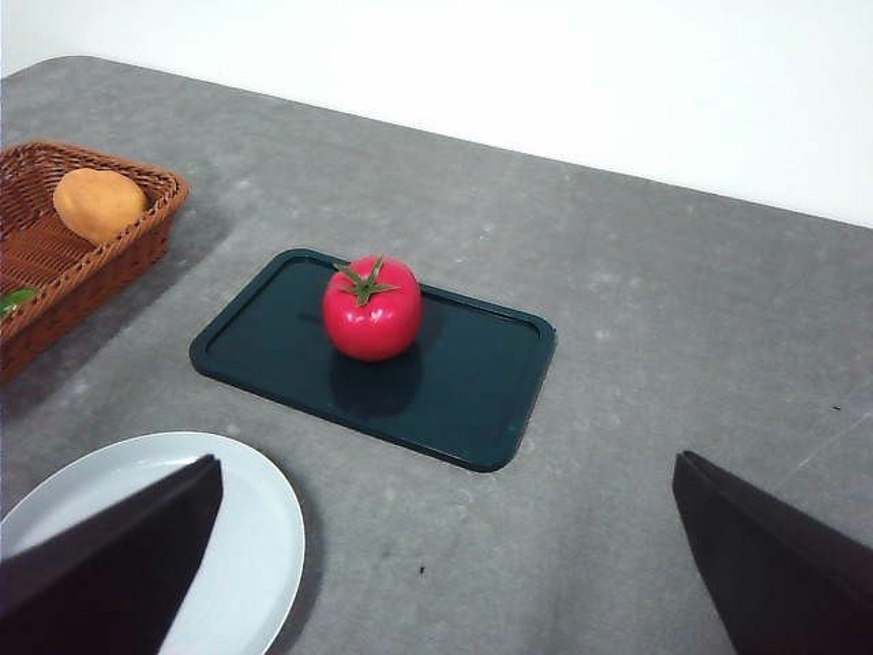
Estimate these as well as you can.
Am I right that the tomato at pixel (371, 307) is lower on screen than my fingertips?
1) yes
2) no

2) no

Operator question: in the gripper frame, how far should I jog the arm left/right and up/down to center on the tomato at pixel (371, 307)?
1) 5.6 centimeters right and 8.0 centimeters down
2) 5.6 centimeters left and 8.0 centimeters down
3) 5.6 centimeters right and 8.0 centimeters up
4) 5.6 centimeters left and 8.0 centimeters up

2) 5.6 centimeters left and 8.0 centimeters down

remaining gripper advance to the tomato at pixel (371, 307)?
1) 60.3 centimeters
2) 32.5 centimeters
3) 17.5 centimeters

2) 32.5 centimeters

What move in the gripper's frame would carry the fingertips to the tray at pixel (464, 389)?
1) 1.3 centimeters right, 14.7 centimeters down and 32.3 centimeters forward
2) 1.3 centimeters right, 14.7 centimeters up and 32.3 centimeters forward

1) 1.3 centimeters right, 14.7 centimeters down and 32.3 centimeters forward

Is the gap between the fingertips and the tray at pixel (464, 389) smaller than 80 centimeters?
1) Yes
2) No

1) Yes

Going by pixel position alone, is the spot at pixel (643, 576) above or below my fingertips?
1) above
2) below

2) below

